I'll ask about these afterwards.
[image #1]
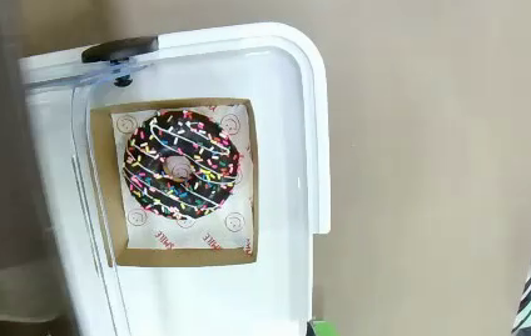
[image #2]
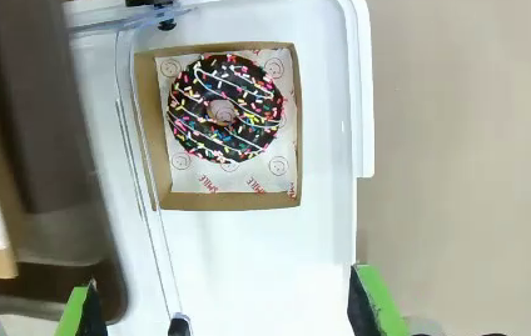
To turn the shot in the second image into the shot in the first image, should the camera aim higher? yes
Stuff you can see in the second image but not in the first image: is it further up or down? down
